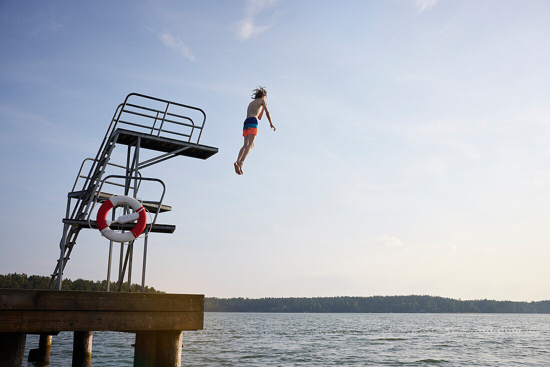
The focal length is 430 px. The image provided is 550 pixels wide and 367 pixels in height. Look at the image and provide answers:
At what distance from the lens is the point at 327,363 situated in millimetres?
29500

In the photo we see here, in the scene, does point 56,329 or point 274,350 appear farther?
point 274,350

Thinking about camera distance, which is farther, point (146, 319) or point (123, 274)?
point (123, 274)

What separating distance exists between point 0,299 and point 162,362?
9.47ft

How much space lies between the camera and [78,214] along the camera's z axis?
11.3m

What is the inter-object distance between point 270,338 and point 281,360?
89.2 feet

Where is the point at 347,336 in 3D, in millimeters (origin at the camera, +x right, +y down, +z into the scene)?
(10734, 22539, 63156)

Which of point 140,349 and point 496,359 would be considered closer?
point 140,349

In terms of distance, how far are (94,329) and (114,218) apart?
3.59 metres

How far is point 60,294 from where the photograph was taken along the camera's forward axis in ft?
23.2

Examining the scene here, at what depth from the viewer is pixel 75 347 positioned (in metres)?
15.9

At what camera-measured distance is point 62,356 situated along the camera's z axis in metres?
27.2

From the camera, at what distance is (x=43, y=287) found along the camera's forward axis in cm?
3200

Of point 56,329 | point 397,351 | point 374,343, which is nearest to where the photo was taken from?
point 56,329

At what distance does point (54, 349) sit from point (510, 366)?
108 feet

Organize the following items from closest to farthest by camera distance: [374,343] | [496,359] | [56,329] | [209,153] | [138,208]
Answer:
[56,329] → [138,208] → [209,153] → [496,359] → [374,343]

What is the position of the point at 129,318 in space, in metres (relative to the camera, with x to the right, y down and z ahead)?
(-2.54, 2.36, 7.48)

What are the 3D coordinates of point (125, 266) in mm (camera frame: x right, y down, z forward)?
(-3766, 2081, 10766)

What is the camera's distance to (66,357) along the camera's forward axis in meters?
26.7

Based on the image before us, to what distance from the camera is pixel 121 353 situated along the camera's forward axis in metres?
32.2

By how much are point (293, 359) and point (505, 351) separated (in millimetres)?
22058

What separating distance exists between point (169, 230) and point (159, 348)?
329cm

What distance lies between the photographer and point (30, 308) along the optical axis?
6863 mm
